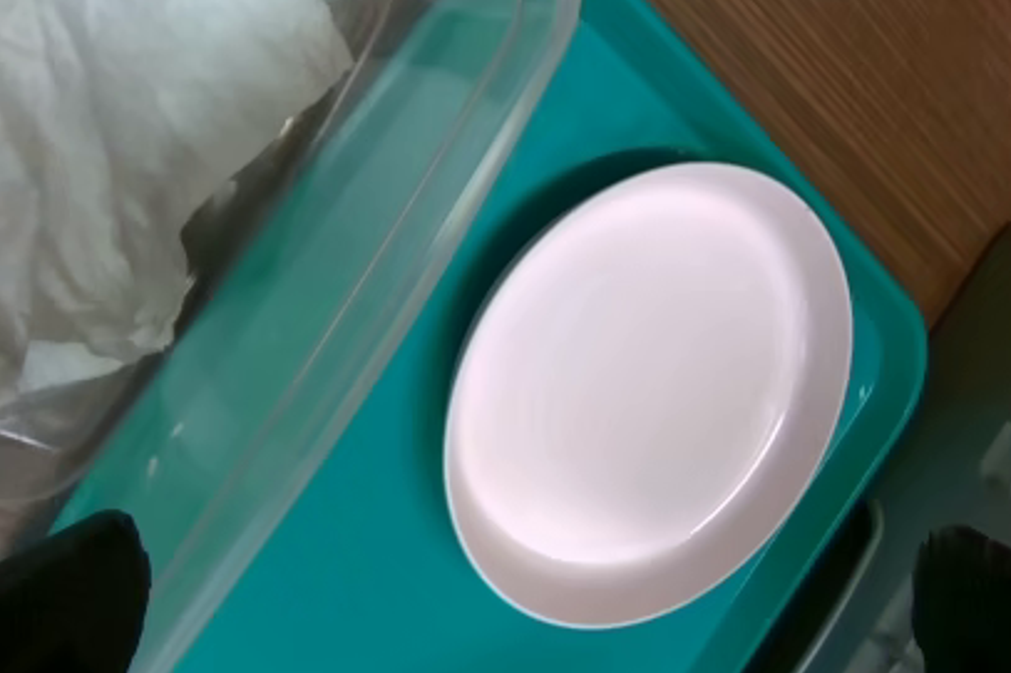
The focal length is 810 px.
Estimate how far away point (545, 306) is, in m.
0.289
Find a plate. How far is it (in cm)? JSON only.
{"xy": [649, 381], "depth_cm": 32.1}
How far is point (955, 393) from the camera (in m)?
0.382
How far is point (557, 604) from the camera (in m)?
0.307
